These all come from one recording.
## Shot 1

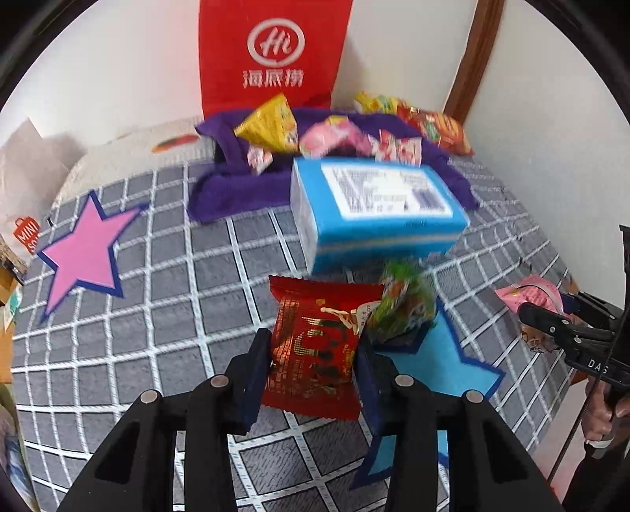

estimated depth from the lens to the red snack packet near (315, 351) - 102 millimeters
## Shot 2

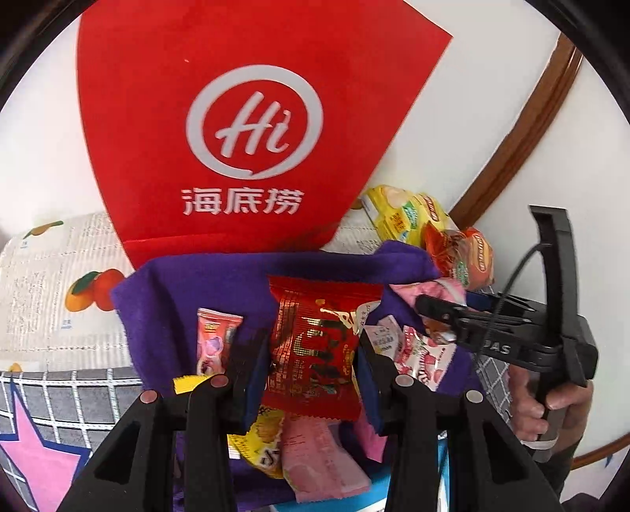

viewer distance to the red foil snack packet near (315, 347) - 103 millimeters
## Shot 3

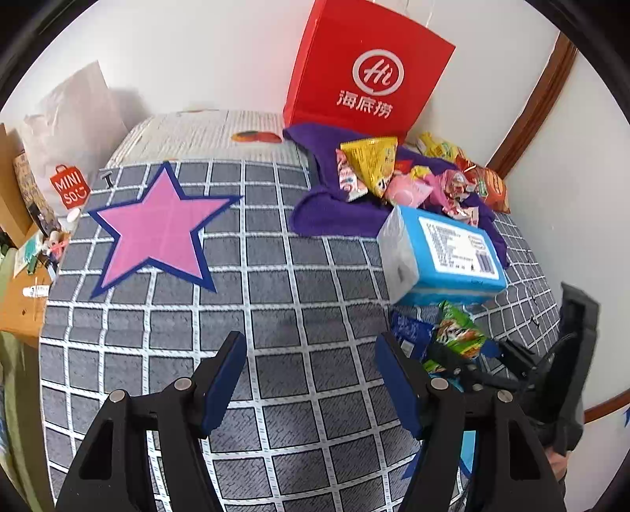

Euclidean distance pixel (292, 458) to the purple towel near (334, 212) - 221 millimeters
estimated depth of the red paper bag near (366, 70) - 262 millimeters
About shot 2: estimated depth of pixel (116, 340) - 161 millimeters
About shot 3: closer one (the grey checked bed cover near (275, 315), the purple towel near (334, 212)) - the grey checked bed cover
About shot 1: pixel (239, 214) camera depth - 227 millimeters
